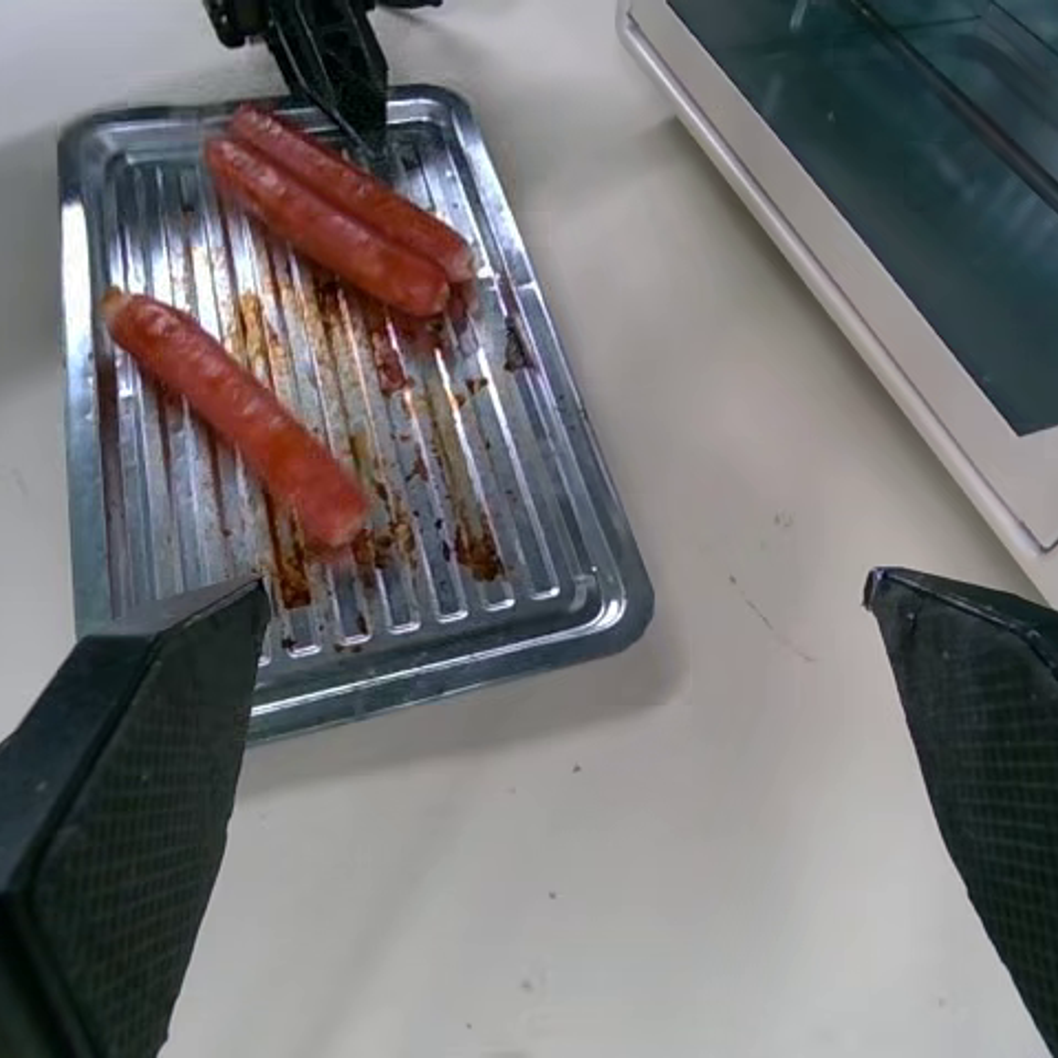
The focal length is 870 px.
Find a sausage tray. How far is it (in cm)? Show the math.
Position in the image: (494, 567)
Endpoints: (67, 434), (577, 392)
Size in pixels = √((577 − 67)² + (434 − 392)²) = 512 px
True size ≈ 14.4 cm
Depth = focal length × true size ÷ size in pixels = 870 × 14.4 ÷ 512 = 24.5 cm
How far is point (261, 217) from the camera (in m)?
0.288
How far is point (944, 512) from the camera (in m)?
0.268
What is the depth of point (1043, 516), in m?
0.221
